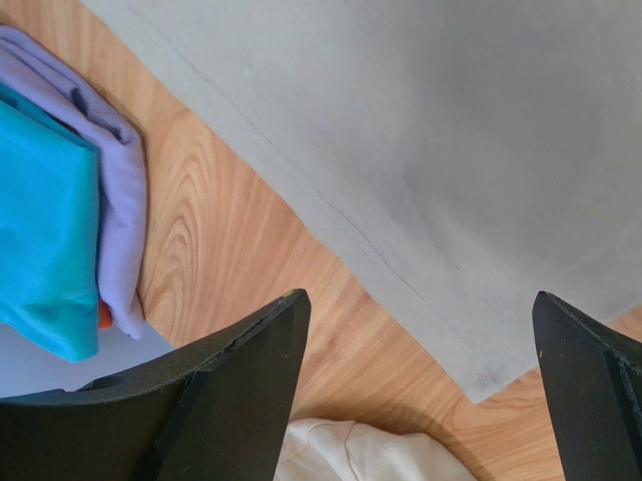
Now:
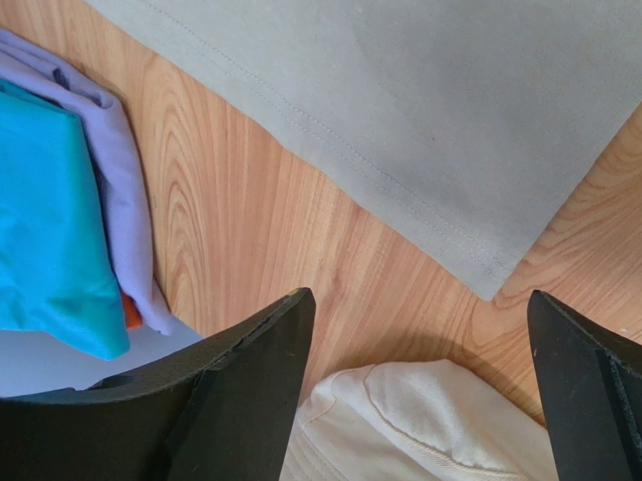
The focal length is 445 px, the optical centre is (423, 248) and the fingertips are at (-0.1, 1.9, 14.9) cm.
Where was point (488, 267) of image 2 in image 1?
[482, 378]
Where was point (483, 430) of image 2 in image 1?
out of view
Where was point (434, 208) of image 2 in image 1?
[442, 317]
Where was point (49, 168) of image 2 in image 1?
[54, 190]
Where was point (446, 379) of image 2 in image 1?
[423, 456]
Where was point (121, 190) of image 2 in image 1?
[123, 214]
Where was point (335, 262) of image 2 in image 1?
[333, 328]
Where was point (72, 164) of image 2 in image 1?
[79, 190]
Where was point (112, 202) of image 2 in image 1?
[110, 223]
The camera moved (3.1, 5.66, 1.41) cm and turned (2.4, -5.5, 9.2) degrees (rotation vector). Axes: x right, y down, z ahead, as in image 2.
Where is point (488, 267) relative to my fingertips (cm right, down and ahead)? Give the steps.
In image 1: (482, 378)
Lens distortion: small
Without the rotation = (482, 378) rotated by (-2.4, 5.5, -9.2) degrees = (549, 386)
Parallax in y = 386 - 267 = 119 px
Pixels from centre = 386 - 248 = 138 px
Depth = (focal length × move down - pixels from centre × move ahead) / parallax = (445 × 5.66 - 138 × 1.41) / 119 = (2518.7 - 194.58) / 119 = 2324.12 / 119 = 19.5 cm
Right of the camera = (x - centre x) × depth / focal length = (488 - 423) × 19.5 / 445 = 2.8 cm
Down from the camera = (y - centre y) × depth / focal length = (267 - 248) × 19.5 / 445 = 0.8 cm
From the fingertips = (right, down, depth) - fingertips = (2.8, 0.8, 19.5) - (-0.1, 1.9, 14.9) = (2.9, -1.1, 4.6) cm
Would closing now pinch that exact spot? no
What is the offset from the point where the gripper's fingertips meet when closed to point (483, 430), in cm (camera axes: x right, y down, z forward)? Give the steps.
In image 1: out of view, so can't triangulate
Depth ≈ 21.4 cm
Right of the camera = (x - centre x) × depth / focal length = (483 - 423) × 21.4 / 445 = 2.9 cm
Down from the camera = (y - centre y) × depth / focal length = (430 - 248) × 21.4 / 445 = 8.8 cm
From the fingertips = (right, down, depth) - fingertips = (2.9, 8.8, 21.4) - (-0.1, 1.9, 14.9) = (3.0, 6.9, 6.5) cm
Would closing now pinch that exact spot? no
